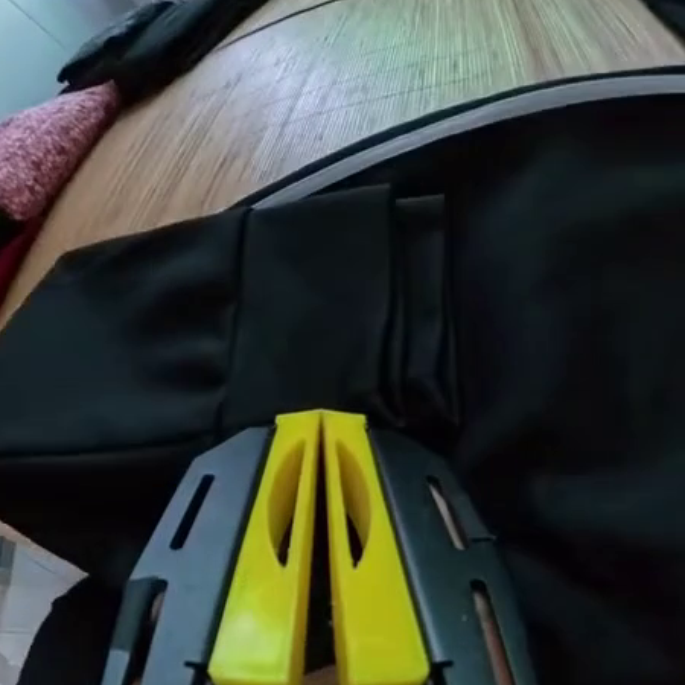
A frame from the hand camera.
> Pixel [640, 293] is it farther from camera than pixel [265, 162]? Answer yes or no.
no
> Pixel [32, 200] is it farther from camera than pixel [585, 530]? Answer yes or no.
yes
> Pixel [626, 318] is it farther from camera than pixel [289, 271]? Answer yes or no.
no
